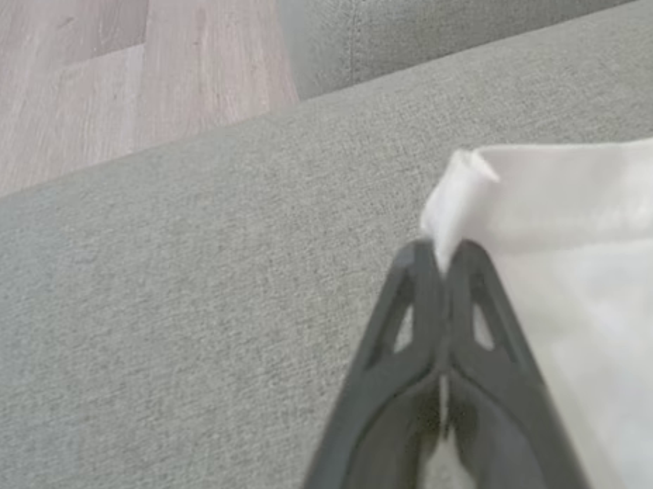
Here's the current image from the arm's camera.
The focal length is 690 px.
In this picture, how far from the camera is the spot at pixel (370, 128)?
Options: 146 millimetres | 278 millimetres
278 millimetres
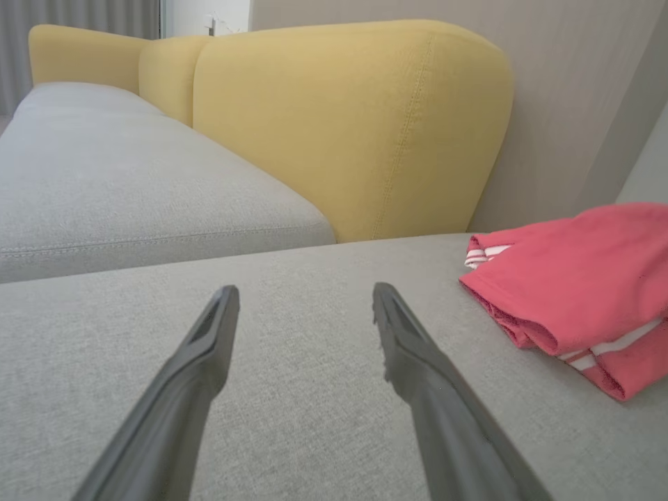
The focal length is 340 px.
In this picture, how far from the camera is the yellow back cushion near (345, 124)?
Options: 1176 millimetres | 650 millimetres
650 millimetres
